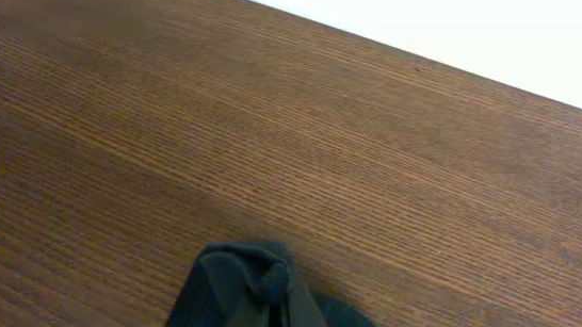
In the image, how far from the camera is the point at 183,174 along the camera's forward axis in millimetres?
174

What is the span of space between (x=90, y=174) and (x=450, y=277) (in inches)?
7.17

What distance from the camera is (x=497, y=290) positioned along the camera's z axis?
165 millimetres

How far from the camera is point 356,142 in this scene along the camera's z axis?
0.645 feet

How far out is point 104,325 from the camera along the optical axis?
0.138m

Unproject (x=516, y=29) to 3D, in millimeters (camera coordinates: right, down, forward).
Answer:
(133, -79, 207)

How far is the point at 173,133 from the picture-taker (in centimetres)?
18.5

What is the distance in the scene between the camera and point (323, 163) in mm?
187

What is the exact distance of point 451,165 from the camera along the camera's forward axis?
0.197 metres

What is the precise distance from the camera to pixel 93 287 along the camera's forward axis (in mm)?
144

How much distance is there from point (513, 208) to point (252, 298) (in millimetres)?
171

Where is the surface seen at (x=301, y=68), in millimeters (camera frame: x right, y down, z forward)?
(6, -60, 219)

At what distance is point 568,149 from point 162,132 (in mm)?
239

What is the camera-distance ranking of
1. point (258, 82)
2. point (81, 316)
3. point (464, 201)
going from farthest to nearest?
point (258, 82)
point (464, 201)
point (81, 316)

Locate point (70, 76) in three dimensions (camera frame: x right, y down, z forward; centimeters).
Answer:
(-12.9, -5.1, 19.6)

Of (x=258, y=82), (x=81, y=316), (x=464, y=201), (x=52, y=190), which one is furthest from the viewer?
(x=258, y=82)

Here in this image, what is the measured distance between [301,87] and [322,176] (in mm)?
61

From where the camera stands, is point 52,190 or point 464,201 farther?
point 464,201

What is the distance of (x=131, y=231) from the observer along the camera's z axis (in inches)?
6.20

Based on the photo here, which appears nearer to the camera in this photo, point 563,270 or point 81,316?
point 81,316

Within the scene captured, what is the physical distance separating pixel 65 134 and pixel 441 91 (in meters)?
0.223

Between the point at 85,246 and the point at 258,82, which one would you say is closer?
the point at 85,246

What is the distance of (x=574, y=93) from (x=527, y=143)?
5.7 centimetres
